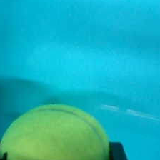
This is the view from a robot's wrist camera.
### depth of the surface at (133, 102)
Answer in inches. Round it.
8 inches

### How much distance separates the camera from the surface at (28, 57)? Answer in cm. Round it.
18 centimeters

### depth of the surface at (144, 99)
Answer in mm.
203 millimeters

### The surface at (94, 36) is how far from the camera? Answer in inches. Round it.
7 inches

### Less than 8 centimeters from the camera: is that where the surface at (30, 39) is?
No

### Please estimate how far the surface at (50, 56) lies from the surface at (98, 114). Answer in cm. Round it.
6 centimeters

